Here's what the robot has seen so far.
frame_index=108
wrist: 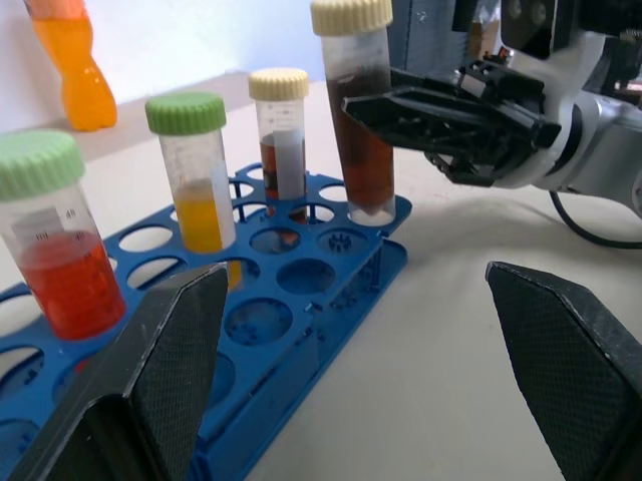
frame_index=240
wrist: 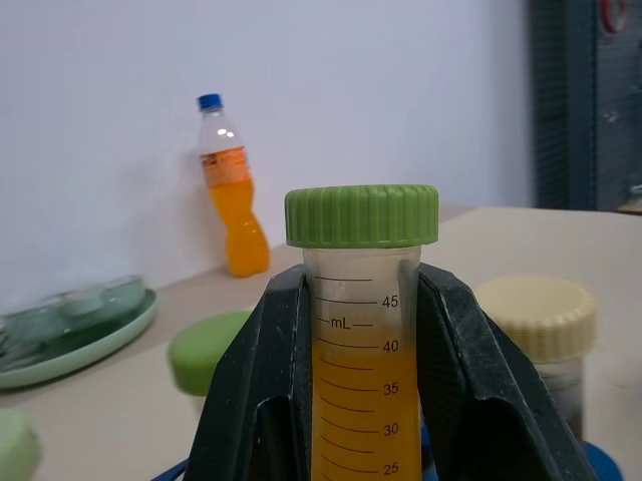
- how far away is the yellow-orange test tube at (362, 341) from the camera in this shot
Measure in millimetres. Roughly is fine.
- 83mm
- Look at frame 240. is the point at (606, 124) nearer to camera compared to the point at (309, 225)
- Nope
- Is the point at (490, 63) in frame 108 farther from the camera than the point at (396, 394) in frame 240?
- Yep
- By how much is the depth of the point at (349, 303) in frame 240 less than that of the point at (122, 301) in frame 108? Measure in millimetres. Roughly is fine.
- 95mm
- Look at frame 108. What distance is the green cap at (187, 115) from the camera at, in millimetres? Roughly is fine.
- 172mm
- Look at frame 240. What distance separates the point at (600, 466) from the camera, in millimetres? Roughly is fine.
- 141mm
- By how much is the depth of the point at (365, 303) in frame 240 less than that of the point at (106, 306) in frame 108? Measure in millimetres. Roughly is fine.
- 84mm
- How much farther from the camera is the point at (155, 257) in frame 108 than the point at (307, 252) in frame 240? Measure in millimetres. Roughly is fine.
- 124mm
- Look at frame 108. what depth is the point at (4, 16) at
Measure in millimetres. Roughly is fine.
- 495mm
